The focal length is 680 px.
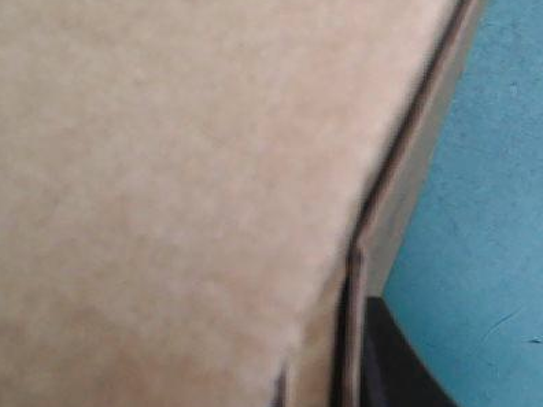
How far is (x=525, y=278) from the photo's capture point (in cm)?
25.1

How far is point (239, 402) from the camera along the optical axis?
79 mm

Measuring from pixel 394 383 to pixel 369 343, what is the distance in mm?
12

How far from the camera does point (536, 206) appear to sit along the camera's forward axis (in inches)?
9.98

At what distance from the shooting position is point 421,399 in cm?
8.7

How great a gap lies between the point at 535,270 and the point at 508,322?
0.073 feet

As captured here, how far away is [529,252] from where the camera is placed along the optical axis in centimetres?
25.2

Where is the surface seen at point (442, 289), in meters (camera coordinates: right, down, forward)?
(0.065, 0.033, 0.256)

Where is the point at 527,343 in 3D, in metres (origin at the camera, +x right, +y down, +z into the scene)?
(0.095, 0.052, 0.249)

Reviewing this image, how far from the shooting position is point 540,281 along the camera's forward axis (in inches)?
9.85

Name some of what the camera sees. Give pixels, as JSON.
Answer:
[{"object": "board", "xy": [161, 148]}]

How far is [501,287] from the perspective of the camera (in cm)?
25.3

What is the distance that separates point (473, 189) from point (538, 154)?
0.093 ft

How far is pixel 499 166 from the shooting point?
258mm
